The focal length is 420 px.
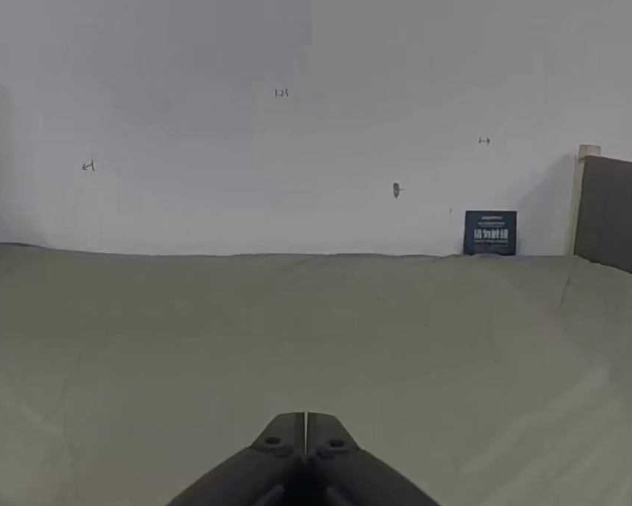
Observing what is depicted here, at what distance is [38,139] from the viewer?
1.185 m

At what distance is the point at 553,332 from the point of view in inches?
26.41

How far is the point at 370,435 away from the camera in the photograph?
0.472m

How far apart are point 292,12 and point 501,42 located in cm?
62.3

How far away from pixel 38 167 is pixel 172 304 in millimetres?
848

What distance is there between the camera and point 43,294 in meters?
0.839

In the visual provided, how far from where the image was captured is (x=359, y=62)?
1.112 m

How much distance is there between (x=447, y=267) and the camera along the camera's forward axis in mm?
1074

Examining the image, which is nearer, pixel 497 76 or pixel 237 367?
pixel 237 367

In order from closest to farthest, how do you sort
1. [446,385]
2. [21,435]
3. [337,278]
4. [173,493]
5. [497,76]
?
[173,493], [21,435], [446,385], [337,278], [497,76]

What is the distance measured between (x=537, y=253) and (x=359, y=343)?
868 millimetres

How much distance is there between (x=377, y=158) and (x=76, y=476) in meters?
1.061

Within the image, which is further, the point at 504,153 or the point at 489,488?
the point at 504,153

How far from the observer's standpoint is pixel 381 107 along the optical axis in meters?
1.146

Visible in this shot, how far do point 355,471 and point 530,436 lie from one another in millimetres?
479

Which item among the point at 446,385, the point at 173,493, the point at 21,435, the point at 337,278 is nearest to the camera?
the point at 173,493

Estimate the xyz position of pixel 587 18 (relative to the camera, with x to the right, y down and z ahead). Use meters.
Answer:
(0.876, -0.739, 1.029)

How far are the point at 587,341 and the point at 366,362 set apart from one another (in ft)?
1.292

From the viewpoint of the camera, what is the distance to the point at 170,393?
537 millimetres

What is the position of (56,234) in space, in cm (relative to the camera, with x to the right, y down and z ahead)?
(-89.3, -5.6, 127.3)

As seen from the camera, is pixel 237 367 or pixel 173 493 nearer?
pixel 173 493

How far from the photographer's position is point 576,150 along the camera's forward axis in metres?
1.151

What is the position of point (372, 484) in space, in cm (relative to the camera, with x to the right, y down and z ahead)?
(1.1, 4.6, 7.5)
